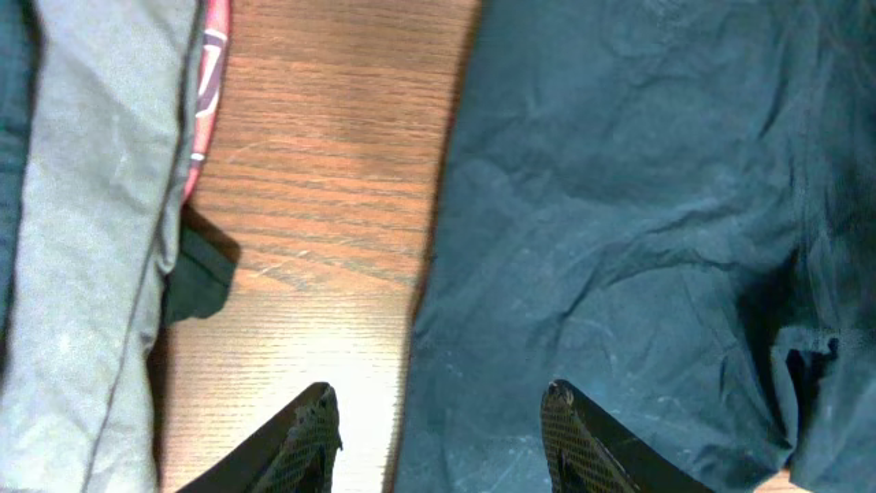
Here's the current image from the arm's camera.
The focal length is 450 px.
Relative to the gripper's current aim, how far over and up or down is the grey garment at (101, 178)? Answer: 17.2 cm left; 0.5 cm up
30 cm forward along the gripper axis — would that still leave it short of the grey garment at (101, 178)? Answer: No
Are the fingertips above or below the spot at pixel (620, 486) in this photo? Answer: Above
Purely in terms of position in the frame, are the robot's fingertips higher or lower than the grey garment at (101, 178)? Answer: Lower
